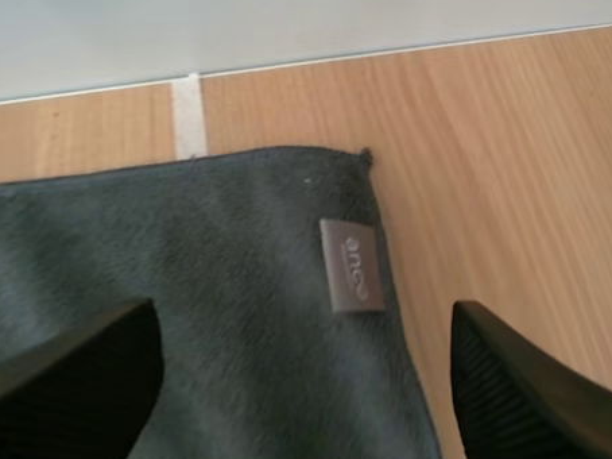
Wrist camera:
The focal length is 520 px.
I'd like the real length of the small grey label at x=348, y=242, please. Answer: 32 mm
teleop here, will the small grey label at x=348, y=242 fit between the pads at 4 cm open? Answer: yes
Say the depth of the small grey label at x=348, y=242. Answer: 189 mm
